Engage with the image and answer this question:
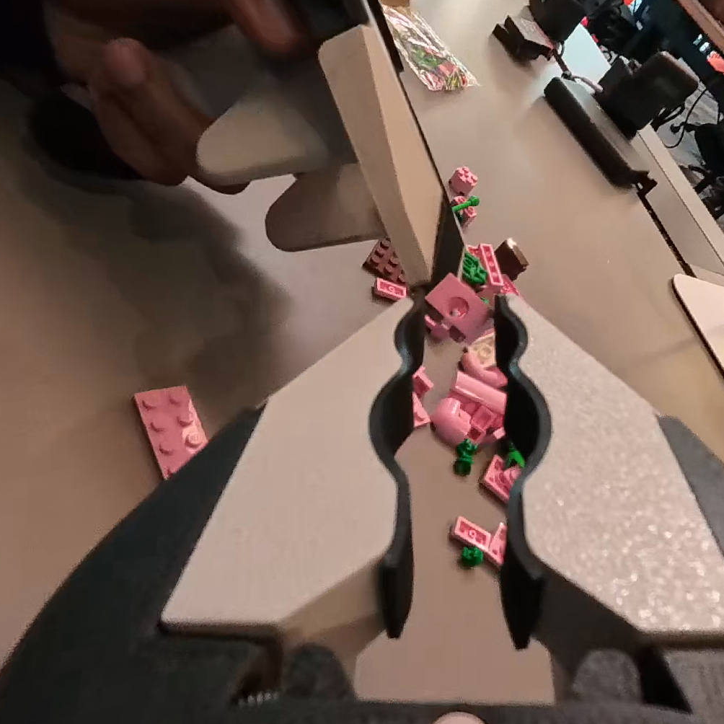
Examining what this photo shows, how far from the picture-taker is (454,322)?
14.9 centimetres

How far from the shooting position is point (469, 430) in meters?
0.246

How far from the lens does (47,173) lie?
23.5 centimetres

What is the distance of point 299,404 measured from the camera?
0.324 ft

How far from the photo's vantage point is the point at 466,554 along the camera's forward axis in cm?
21.6

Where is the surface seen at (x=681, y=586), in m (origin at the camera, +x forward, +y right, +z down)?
(0.062, 0.038, 0.026)

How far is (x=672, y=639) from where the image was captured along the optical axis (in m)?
0.058

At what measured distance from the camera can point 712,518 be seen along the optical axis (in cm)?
6.9

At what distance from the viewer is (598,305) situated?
38.2 centimetres

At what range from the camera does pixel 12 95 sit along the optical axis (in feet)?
0.813
